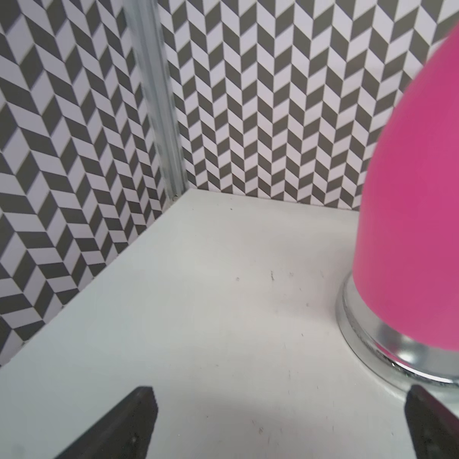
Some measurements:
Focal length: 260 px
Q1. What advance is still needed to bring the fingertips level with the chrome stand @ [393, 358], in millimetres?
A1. 88 mm

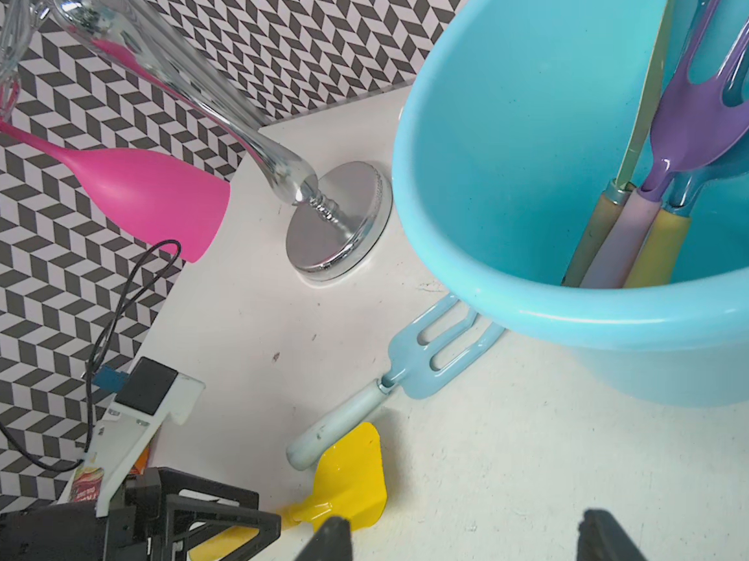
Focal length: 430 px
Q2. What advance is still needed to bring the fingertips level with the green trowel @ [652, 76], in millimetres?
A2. 189 mm

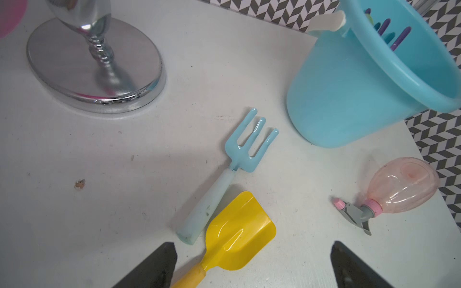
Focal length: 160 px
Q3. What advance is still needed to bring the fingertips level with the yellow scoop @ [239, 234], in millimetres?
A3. 87 mm

